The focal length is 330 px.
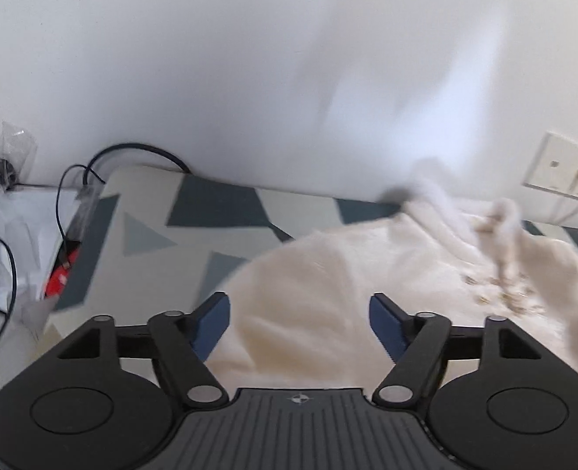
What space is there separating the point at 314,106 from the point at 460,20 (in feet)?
0.63

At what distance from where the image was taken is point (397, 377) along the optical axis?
0.07 meters

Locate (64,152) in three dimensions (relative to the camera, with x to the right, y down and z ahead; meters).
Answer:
(-0.285, -0.100, 0.335)

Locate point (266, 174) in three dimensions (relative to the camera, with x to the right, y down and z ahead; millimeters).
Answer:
(-27, -70, 377)

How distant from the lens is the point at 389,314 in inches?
4.51

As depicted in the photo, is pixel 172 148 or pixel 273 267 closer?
pixel 273 267

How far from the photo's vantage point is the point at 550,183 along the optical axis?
39.4 cm

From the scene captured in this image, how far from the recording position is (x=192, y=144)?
0.35m

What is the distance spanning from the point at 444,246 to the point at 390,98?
16.8 cm

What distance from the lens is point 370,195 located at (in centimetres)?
40.1

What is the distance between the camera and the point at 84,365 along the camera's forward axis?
0.208 feet

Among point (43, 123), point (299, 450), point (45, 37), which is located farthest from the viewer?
point (43, 123)

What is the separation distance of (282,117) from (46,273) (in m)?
0.30

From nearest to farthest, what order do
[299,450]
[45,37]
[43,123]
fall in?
1. [299,450]
2. [45,37]
3. [43,123]

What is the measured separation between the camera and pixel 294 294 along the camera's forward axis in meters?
0.26

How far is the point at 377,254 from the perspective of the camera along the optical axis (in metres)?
0.31

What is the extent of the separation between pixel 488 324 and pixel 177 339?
0.303 feet

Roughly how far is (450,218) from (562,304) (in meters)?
0.19

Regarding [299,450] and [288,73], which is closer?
[299,450]

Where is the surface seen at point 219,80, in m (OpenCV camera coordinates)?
(-0.072, -0.156, 0.303)

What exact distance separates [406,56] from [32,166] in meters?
0.48

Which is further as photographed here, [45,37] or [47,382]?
[45,37]

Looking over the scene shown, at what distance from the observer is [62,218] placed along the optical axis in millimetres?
304
